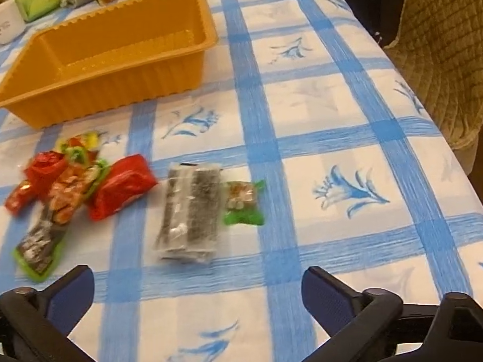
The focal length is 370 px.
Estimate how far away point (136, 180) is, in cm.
30.6
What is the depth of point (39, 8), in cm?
78.5
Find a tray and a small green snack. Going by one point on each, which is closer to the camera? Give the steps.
Tray: pixel (144, 45), depth ≈ 51.7 cm
Small green snack: pixel (241, 193), depth ≈ 28.2 cm
Comparison: 28.2 < 51.7
Answer: small green snack
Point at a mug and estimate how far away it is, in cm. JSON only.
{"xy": [0, 25], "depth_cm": 69.6}
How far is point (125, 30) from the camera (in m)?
0.518
